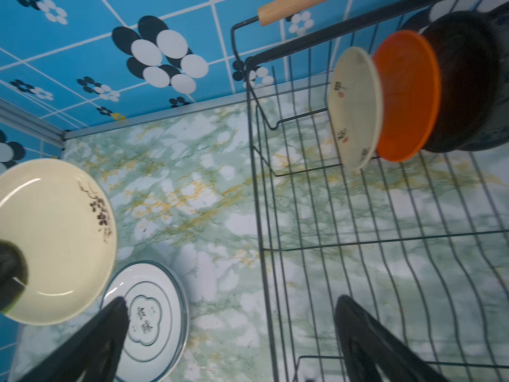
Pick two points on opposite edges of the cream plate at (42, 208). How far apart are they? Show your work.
Actual span ≈ 15.1 cm
Edges: (12, 167), (81, 311)
Span in the image = √((81 - 12)² + (311 - 167)²) = 160 px
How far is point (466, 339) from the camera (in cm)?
26.1
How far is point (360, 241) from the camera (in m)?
0.323
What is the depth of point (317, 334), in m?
0.310
